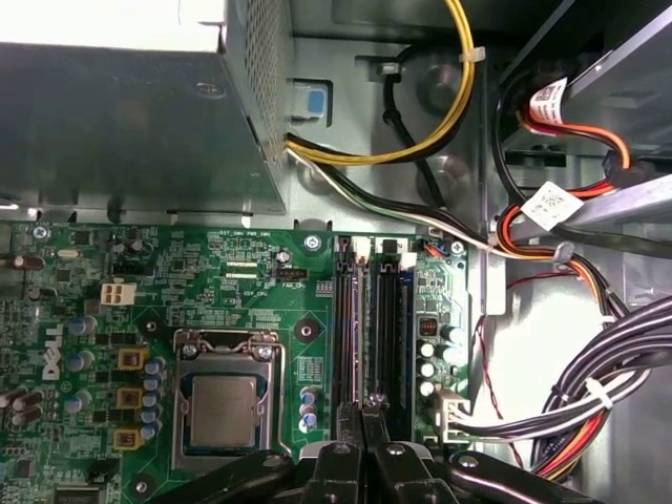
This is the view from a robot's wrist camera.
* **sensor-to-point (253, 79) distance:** 100 mm.
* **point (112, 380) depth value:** 197 mm.
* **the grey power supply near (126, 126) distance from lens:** 100 mm.
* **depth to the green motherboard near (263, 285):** 205 mm.
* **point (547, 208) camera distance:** 141 mm.
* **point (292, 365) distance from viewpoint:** 202 mm.
